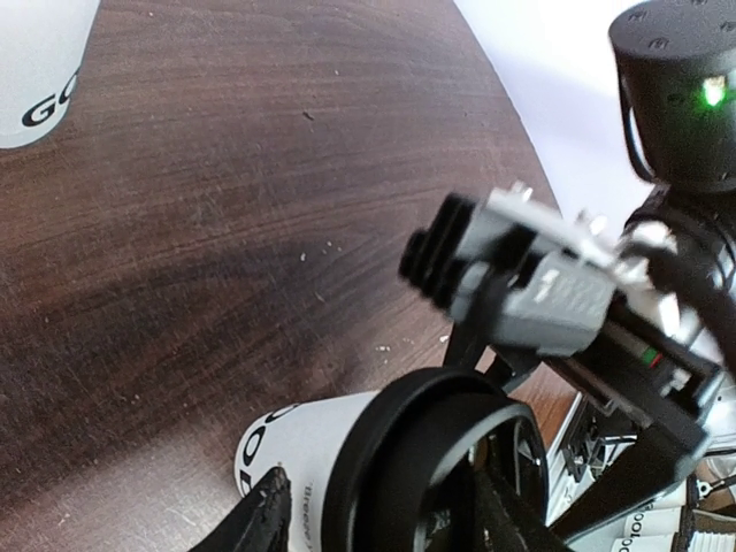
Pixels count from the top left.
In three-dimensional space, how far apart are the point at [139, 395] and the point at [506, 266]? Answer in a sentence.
The Euclidean distance from the point at [139, 395] to the point at [506, 266] measures 0.155 m.
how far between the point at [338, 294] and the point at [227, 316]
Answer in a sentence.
The actual distance between the point at [338, 294] and the point at [227, 316] is close to 0.071 m.
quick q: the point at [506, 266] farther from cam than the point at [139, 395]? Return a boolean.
False
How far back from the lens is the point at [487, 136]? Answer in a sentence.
The point at [487, 136] lies at roughly 0.417 m from the camera.
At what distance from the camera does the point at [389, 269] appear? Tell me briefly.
The point at [389, 269] sits 0.260 m from the camera.
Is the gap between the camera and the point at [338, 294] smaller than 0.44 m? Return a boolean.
True
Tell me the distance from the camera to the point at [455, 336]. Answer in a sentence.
Relative to the camera, the point at [455, 336] sits at a depth of 0.167 m.
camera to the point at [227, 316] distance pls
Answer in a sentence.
The camera's distance to the point at [227, 316] comes out to 0.180 m.
